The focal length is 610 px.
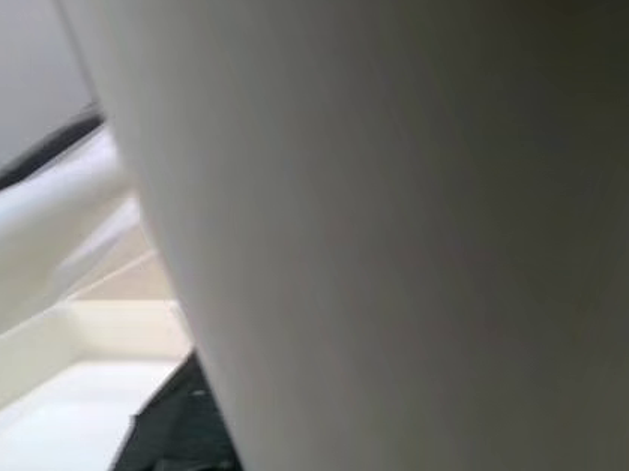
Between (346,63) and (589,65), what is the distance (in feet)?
0.059

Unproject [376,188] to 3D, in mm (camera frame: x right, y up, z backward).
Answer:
(5, 4, -47)

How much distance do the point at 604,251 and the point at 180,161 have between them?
37mm

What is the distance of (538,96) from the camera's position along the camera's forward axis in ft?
0.142

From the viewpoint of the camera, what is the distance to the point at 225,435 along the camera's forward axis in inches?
2.62

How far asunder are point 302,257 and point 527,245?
0.019 meters

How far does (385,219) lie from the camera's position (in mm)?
48

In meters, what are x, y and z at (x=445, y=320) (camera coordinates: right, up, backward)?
(0.011, -0.007, -0.051)

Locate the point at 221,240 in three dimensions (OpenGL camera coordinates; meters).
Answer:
(-0.008, -0.001, -0.058)

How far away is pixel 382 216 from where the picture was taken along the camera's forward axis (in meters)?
0.048

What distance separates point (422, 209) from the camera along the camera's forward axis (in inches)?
1.85

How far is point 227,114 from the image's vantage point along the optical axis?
0.165 feet

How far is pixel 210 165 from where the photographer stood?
54mm

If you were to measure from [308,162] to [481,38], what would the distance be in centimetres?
1.6

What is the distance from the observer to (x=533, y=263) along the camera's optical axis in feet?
0.156

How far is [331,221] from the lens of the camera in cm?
5.0
